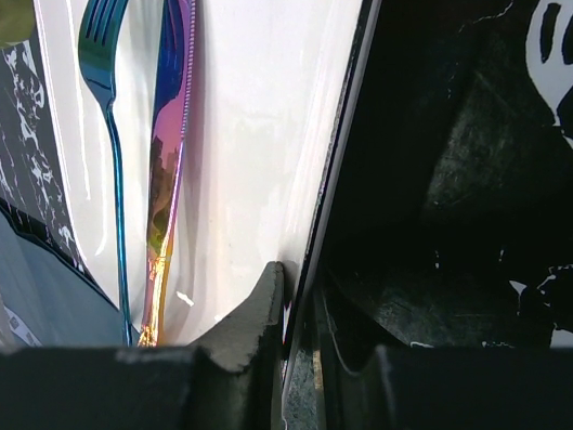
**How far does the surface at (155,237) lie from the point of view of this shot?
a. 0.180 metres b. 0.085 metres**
a

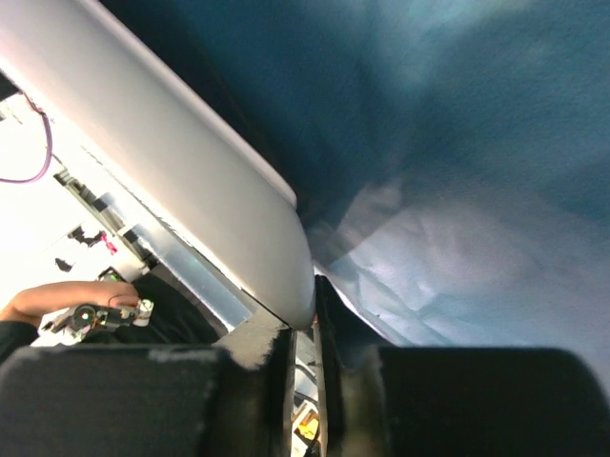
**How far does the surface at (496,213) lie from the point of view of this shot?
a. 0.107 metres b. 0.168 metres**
a

